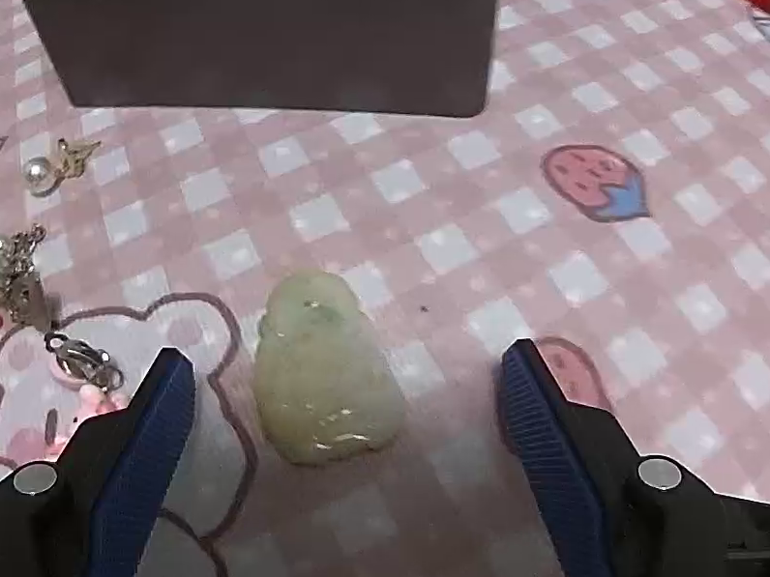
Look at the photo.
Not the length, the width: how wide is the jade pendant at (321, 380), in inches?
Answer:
around 1.2 inches
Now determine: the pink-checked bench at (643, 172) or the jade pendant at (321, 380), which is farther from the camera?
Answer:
the pink-checked bench
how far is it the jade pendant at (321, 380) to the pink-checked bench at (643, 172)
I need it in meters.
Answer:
around 0.109 meters
